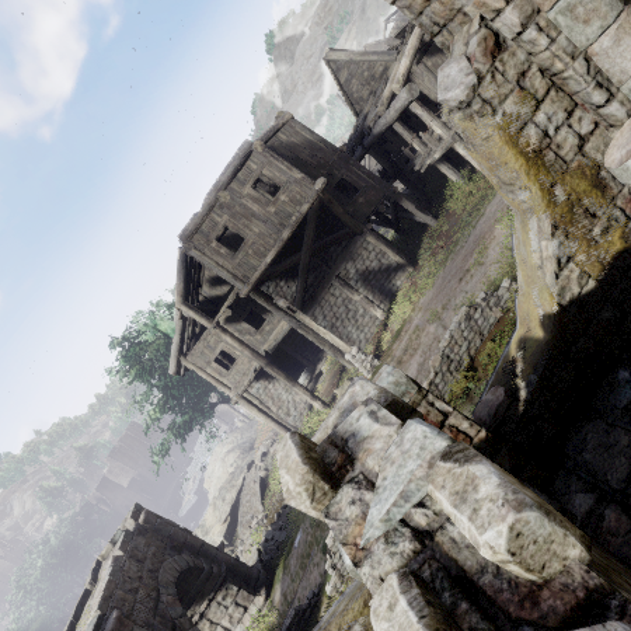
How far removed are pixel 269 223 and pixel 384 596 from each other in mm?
15817

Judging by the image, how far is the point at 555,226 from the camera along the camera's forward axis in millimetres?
5963

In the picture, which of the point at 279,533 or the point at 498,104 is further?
the point at 279,533

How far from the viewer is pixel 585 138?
19.4 feet

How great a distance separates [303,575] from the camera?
47.1 ft

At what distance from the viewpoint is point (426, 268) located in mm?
17773

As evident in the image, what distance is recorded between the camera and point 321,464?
2424 millimetres

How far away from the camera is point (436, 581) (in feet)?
5.54

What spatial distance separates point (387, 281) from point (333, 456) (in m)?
17.6

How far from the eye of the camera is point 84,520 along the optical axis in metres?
69.8

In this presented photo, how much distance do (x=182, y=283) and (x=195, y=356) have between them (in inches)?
171

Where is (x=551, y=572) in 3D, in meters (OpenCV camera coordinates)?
(0.76, 0.83, 1.47)

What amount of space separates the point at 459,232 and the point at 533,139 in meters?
12.0

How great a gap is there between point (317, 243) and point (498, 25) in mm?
13056

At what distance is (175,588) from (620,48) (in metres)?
17.7

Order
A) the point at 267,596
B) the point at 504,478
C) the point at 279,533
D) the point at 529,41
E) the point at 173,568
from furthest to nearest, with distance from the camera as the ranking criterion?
the point at 279,533 → the point at 267,596 → the point at 173,568 → the point at 529,41 → the point at 504,478

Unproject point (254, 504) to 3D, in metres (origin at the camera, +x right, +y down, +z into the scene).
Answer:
(-3.43, 10.59, 25.62)

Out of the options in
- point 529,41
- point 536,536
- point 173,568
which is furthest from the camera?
point 173,568

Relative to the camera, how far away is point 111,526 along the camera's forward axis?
76.0m

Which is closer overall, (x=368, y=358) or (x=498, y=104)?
(x=498, y=104)

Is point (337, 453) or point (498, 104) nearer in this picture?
point (337, 453)

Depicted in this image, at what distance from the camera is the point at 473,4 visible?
5416mm

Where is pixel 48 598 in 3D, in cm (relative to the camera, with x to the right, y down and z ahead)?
(-3371, 3556, 5795)
